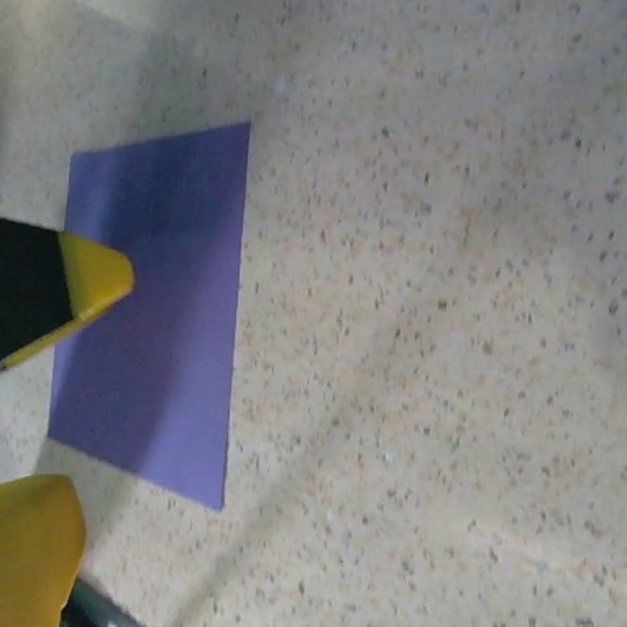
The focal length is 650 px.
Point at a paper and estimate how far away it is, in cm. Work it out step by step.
Pixel: (141, 381)
Edges: (135, 472), (158, 142)
Span in the image = √((158 - 135)² + (472 - 142)²) = 331 px
Physical span ≈ 18.6 cm
Distance from the camera = focal length · physical span / span in the image = 650 · 18.6 / 331 = 36.5 cm
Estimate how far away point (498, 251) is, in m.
0.223
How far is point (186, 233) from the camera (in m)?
0.342
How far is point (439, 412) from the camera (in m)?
0.234
